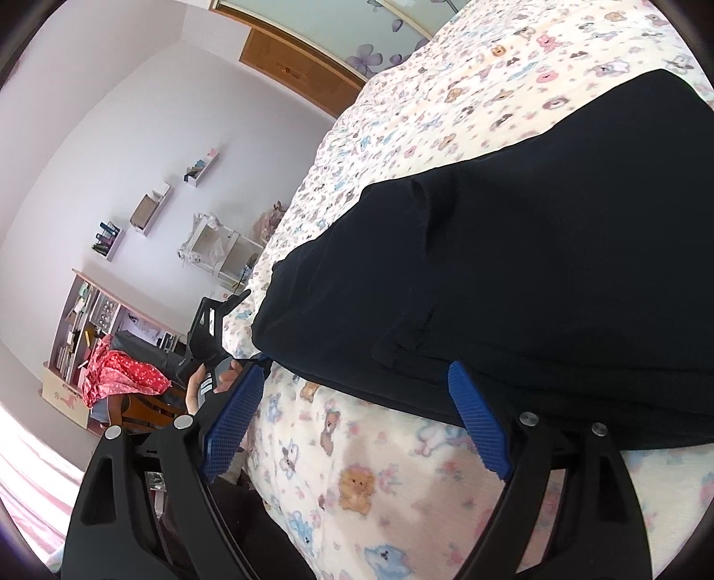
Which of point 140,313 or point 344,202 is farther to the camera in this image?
point 140,313

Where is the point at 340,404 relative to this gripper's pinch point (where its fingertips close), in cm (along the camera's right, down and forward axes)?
(-1.5, 5.9, 8.6)

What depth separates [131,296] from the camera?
5.494 feet

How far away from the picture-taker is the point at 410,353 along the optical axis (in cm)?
16.6

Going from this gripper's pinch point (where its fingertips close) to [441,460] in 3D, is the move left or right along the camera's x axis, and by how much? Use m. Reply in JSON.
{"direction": "right", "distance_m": 0.042}

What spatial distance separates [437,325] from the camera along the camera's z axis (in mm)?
160

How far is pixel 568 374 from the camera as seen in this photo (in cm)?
8.8

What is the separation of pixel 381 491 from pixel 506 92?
0.387 meters

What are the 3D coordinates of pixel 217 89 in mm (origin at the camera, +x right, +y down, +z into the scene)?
(-1604, -2295, 2209)

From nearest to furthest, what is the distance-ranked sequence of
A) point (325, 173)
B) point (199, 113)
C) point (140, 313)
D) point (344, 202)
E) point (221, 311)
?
point (221, 311) < point (344, 202) < point (325, 173) < point (140, 313) < point (199, 113)

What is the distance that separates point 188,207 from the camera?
6.716 ft

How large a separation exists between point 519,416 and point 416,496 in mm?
85

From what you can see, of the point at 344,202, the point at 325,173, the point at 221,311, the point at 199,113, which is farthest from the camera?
the point at 199,113

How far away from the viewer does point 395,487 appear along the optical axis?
0.418 feet

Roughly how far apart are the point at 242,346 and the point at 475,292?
509 mm

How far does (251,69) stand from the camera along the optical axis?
241.8 centimetres

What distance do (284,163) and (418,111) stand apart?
2.568 metres

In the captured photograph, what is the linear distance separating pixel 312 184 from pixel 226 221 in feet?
5.925

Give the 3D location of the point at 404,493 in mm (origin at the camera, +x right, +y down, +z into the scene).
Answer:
(26, 112, 120)

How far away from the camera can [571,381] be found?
0.086 meters

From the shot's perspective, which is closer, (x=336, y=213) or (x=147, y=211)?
(x=336, y=213)

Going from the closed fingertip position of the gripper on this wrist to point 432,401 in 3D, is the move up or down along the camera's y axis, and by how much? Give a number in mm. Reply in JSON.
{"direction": "down", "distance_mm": 24}

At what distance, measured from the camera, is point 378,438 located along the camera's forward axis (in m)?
0.162

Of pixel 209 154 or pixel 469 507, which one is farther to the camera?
pixel 209 154

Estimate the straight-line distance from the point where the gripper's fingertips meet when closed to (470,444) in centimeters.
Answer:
6.9

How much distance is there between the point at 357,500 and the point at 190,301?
90.40 inches

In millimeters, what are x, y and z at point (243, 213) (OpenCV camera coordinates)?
(-1056, -710, 2341)
